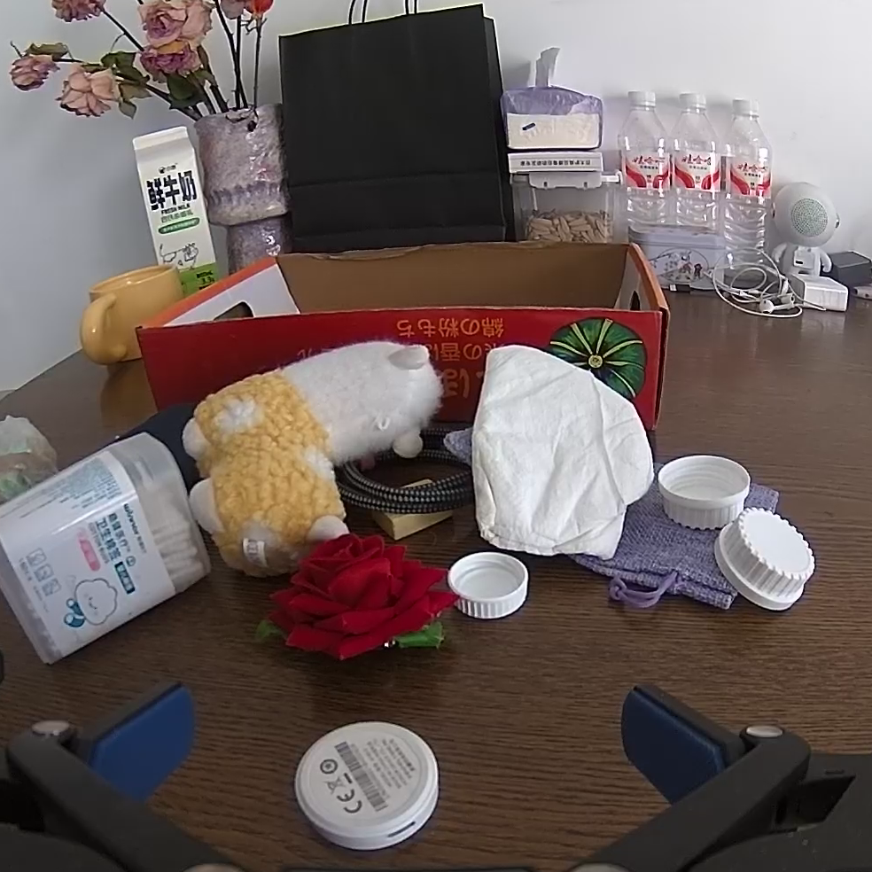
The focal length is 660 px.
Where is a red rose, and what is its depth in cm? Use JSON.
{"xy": [361, 594], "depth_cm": 21.3}
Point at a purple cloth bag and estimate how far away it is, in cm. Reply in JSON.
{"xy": [675, 557], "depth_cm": 24.6}
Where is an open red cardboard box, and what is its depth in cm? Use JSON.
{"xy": [291, 325], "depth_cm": 36.6}
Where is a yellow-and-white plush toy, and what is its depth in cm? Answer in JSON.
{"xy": [284, 460], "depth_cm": 25.2}
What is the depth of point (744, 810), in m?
0.065
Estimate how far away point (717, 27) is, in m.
0.548
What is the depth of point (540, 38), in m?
0.619
